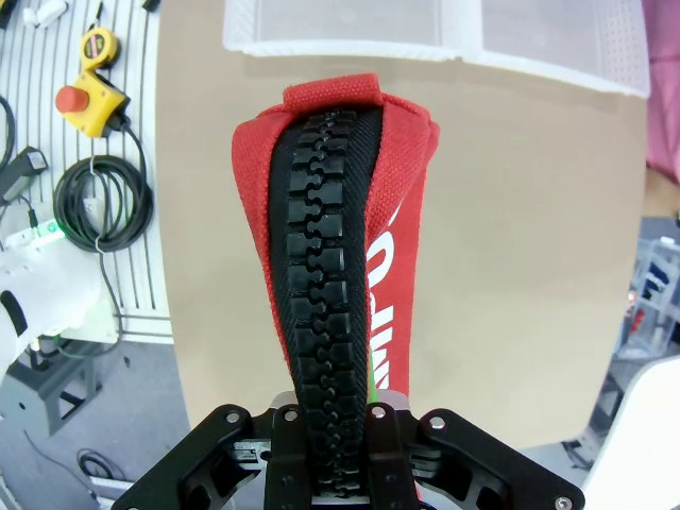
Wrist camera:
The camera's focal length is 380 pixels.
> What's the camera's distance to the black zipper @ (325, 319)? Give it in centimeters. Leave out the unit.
8.2
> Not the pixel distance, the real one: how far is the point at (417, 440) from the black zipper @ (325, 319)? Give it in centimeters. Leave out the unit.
4.8
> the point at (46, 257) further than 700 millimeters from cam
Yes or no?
no
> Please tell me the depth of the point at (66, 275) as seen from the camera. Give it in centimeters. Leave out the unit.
45.7
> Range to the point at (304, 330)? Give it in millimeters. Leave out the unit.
83
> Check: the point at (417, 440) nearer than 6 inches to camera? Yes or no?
yes
